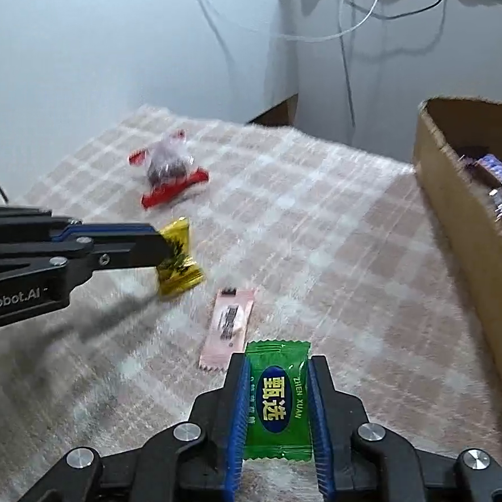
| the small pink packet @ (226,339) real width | 2.0cm |
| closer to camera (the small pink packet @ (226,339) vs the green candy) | the green candy |
